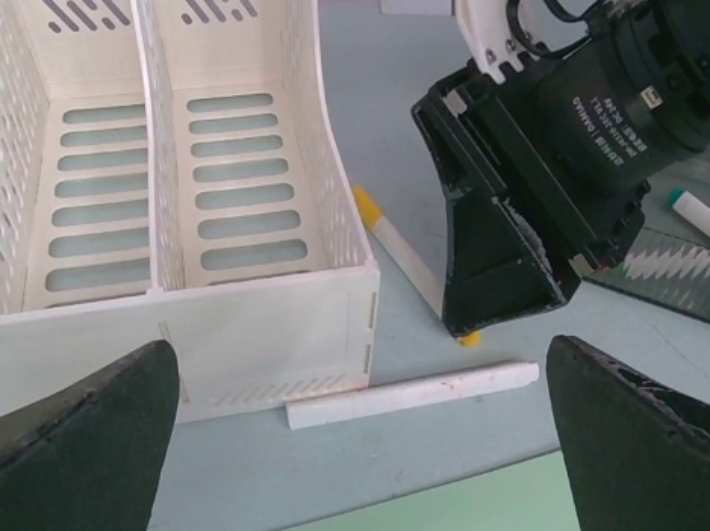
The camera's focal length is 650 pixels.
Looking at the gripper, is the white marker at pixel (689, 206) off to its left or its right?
Right
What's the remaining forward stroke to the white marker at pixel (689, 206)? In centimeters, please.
19.5 centimeters
